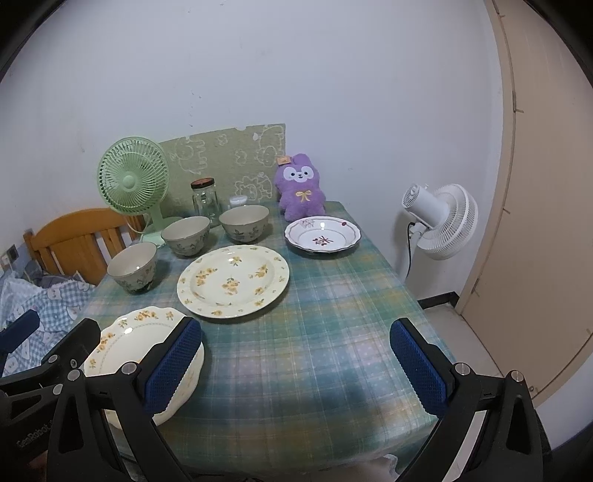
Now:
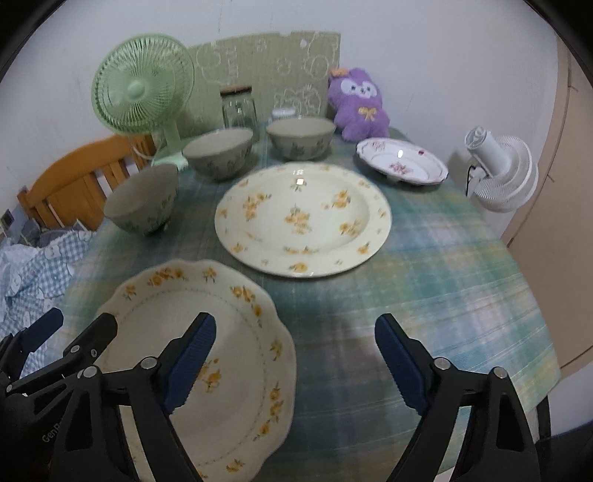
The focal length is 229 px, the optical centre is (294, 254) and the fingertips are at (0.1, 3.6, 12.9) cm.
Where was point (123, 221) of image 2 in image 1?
[121, 280]
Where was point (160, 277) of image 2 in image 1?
[142, 316]
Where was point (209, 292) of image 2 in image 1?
[169, 326]
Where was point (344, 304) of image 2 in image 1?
[247, 336]
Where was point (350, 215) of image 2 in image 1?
[264, 281]
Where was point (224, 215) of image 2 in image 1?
[183, 281]
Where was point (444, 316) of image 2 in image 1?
[320, 346]
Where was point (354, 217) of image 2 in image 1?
[265, 283]
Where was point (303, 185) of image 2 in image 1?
[238, 262]
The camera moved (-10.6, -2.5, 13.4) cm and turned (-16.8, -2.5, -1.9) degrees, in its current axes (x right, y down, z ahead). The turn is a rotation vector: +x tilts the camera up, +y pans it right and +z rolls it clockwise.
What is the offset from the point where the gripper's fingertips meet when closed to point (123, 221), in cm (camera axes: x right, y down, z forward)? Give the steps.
In image 1: (121, 280)
Lens distortion: too large to triangulate
Estimated depth ≈ 22.6 cm
Right of the camera ≈ -21.4 cm
Down from the camera ≈ -4.1 cm
Offset = (right, down, depth) − fingertips = (-21.4, -4.1, 22.6) − (0.1, 3.6, 12.9) = (-21.5, -7.7, 9.7) cm
If I closed now, would that point be between the fingertips? no
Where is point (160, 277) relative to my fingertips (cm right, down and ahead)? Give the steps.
In image 1: (142, 316)
Lens distortion: too large to triangulate
Estimated depth ≈ 20.6 cm
Right of the camera ≈ -13.9 cm
Down from the camera ≈ 2.4 cm
Offset = (right, down, depth) − fingertips = (-13.9, 2.4, 20.6) − (0.1, 3.6, 12.9) = (-14.0, -1.2, 7.7) cm
If I closed now, would that point be between the fingertips? no
